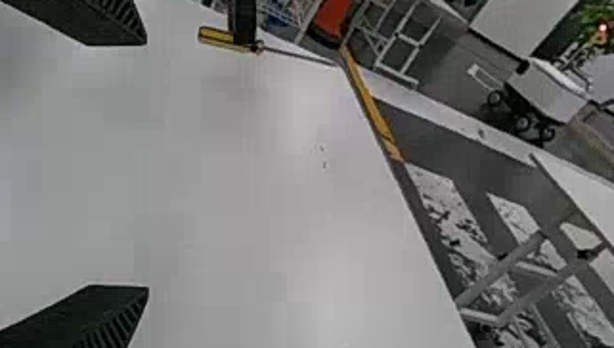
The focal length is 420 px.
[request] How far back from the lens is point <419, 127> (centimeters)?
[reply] 315.1
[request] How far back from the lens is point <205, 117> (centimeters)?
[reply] 54.6
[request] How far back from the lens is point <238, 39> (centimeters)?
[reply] 49.5
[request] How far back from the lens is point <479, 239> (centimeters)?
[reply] 228.2
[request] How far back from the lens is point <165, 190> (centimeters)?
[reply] 41.7
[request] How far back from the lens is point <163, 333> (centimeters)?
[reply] 30.9
